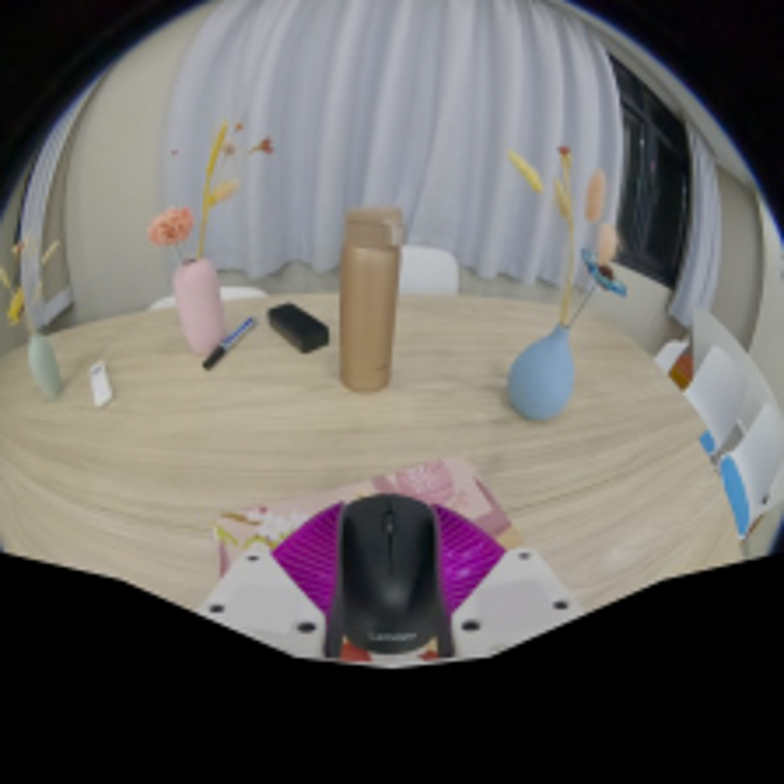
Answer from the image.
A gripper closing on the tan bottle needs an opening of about 2.3 inches.
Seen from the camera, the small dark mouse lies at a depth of 4.0 inches.
